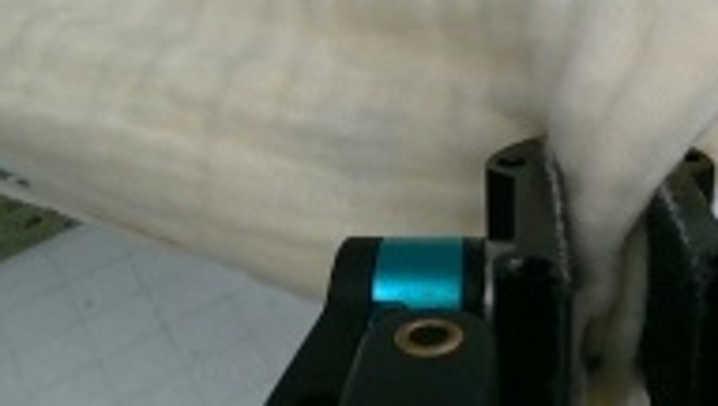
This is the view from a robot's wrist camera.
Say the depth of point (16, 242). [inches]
13.2
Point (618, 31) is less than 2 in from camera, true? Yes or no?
No
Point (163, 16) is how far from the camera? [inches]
5.1
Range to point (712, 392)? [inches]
2.9
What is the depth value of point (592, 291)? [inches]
3.8
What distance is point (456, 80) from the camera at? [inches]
4.2
